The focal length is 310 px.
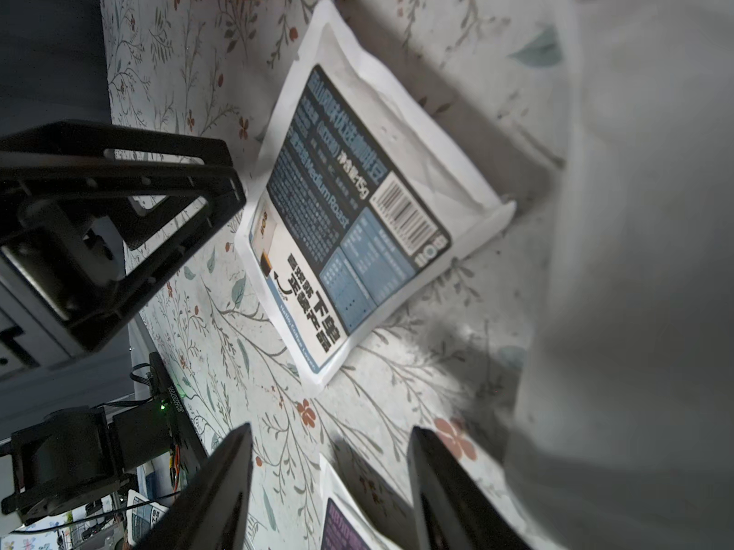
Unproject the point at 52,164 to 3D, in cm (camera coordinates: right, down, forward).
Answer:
(-8.6, -2.8, 7.5)

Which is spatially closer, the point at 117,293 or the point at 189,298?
the point at 117,293

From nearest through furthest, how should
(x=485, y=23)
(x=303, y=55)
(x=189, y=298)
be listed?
(x=485, y=23), (x=303, y=55), (x=189, y=298)

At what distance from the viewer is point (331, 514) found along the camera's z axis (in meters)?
0.150

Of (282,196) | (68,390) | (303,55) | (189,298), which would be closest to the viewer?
(303,55)

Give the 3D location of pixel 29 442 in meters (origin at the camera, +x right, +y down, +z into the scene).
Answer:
(-0.325, 0.151, 0.264)

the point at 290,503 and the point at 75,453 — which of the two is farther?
the point at 75,453

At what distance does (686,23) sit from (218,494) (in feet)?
0.397

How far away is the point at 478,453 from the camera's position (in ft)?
0.337

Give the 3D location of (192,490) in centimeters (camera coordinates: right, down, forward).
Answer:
(-3.8, 4.3, 6.3)

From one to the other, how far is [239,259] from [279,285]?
5.9cm

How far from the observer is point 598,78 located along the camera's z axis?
68 mm

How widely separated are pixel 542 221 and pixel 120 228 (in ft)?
0.596

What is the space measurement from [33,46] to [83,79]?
0.179 feet

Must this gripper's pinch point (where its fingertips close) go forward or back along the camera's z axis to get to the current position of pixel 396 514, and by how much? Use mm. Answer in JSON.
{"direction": "forward", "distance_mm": 37}

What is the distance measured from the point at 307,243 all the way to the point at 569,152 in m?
0.091

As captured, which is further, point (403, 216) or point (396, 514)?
point (396, 514)

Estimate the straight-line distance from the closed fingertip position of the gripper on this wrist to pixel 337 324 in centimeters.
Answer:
4.2

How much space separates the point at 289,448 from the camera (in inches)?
7.35

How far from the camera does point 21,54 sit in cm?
33.9

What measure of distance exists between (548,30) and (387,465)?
0.142 metres

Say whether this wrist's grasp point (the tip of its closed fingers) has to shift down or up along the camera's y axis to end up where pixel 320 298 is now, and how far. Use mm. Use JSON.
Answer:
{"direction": "up", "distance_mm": 40}

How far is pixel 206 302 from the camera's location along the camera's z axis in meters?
0.246

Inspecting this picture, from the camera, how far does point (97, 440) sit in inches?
11.71

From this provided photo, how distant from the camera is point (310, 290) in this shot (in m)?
0.133

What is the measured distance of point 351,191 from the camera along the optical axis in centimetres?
10.9

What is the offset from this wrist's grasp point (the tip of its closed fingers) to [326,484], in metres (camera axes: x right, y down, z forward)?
(-0.011, 0.047, 0.058)
